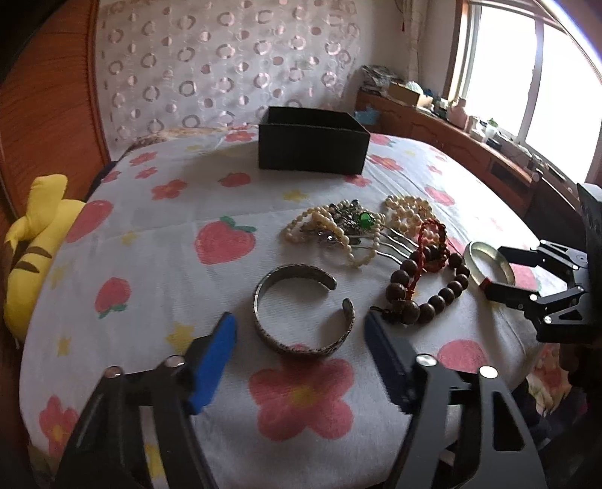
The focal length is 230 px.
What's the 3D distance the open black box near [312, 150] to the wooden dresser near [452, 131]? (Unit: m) about 1.469 metres
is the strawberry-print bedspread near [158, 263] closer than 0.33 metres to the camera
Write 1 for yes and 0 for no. 1
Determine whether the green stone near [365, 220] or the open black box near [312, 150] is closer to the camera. the green stone
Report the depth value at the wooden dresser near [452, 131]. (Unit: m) about 1.102 metres
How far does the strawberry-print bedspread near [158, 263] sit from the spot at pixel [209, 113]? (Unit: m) about 2.040 metres
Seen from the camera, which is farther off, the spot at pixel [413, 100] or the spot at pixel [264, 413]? the spot at pixel [413, 100]
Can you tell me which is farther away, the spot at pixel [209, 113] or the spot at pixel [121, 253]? the spot at pixel [209, 113]
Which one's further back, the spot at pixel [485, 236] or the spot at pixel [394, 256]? the spot at pixel [485, 236]
